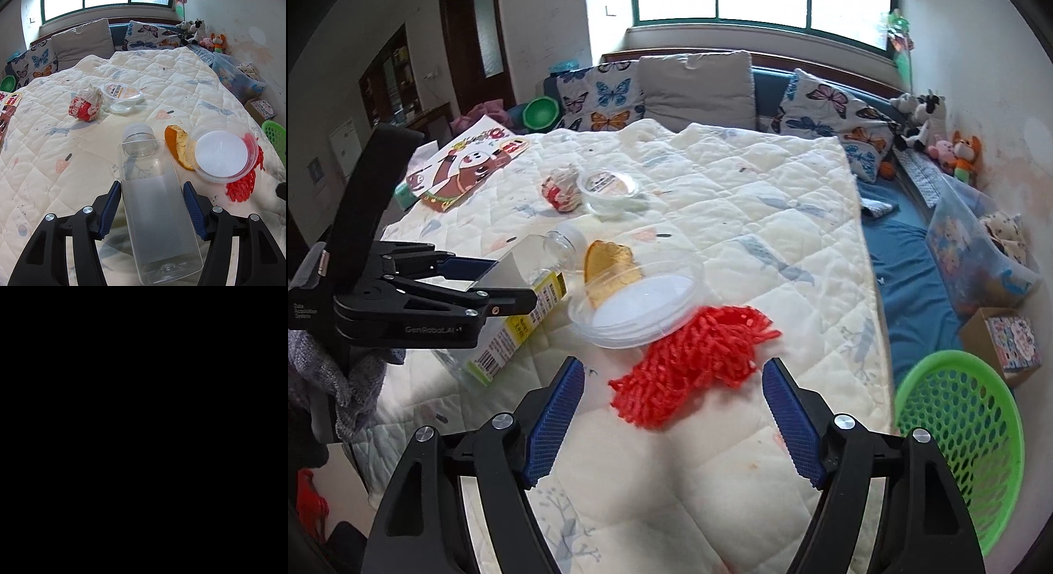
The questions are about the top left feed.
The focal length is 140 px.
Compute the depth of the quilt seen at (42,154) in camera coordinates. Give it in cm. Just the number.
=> 17.7
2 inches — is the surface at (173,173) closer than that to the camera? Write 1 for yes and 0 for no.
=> 0
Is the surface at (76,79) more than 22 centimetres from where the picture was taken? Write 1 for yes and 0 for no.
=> 1
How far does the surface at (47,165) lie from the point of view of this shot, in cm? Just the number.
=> 16.7
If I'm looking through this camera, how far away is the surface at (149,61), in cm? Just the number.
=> 35.2
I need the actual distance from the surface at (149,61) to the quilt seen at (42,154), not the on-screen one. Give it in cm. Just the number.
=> 36.2
